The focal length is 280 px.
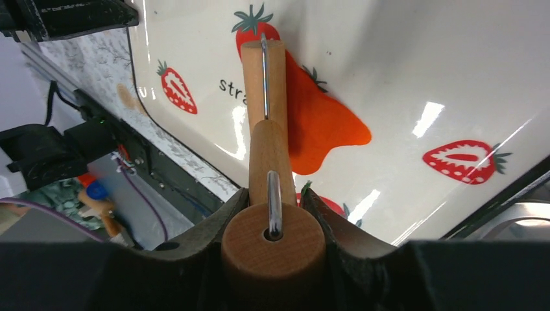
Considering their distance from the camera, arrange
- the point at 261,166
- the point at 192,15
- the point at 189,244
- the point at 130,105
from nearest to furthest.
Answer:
the point at 189,244 < the point at 261,166 < the point at 192,15 < the point at 130,105

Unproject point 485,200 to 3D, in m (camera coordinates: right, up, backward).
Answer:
(0.132, -0.027, -0.176)

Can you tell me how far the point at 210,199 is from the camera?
408 mm

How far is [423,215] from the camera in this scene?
0.687 ft

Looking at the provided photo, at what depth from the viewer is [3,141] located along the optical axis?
36.8cm

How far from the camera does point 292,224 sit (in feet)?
0.29

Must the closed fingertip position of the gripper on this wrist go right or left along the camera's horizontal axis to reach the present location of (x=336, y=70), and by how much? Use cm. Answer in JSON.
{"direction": "right", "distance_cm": 4.1}

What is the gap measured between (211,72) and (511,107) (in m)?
0.23

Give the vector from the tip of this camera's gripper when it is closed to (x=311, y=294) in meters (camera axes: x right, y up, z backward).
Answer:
(0.010, -0.020, 0.070)

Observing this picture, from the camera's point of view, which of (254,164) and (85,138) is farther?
(85,138)

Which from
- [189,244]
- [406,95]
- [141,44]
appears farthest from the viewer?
[141,44]

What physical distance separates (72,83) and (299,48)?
494 millimetres

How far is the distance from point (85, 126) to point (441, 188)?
0.50m

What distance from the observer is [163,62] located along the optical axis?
30.4cm

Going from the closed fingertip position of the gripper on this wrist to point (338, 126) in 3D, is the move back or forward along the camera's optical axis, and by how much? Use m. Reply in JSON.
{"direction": "forward", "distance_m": 0.063}

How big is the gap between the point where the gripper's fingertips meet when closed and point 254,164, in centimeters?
1.9

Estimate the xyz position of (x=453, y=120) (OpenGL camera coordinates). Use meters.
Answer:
(0.104, 0.022, -0.165)

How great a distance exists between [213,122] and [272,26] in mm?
134

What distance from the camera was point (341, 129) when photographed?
0.21 m

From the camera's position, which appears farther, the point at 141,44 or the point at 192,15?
the point at 141,44

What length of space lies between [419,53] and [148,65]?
287 millimetres

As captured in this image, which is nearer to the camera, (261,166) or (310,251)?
(310,251)

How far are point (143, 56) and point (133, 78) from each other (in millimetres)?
47

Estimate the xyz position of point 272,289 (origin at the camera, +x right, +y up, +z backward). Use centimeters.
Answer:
(-0.1, -3.4, -7.3)

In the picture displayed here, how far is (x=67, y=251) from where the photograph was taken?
0.03 m

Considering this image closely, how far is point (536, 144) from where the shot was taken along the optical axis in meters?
0.15

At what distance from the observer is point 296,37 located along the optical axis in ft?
0.65
